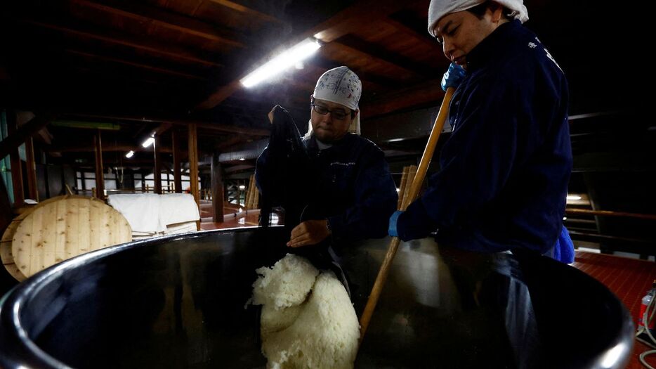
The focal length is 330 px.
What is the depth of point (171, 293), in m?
1.284
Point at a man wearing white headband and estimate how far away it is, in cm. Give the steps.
Pixel: (340, 169)
Opposite edges: (334, 68), (343, 241)
Apparent size = √((343 − 334)² + (241 − 68)²) = 173 px
Actual size ≈ 75.8 cm
Distance = focal length × actual size / apparent size = 330 × 75.8 / 173 = 144.6 cm
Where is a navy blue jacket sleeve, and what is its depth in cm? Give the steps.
Pixel: (483, 151)
Opposite edges: (406, 240), (534, 72)
Apparent size = √((534 − 406)² + (240 − 72)²) = 211 px
Actual size ≈ 52.5 cm
Distance = focal length × actual size / apparent size = 330 × 52.5 / 211 = 82.1 cm
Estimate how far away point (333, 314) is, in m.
1.133
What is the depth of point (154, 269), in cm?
123.5
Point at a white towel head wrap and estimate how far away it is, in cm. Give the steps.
Pixel: (340, 92)
Opposite edges: (333, 68), (352, 132)
Apparent size = √((352 − 333)² + (132 − 68)²) = 67 px
Actual size ≈ 29.6 cm
Distance = focal length × actual size / apparent size = 330 × 29.6 / 67 = 145.8 cm
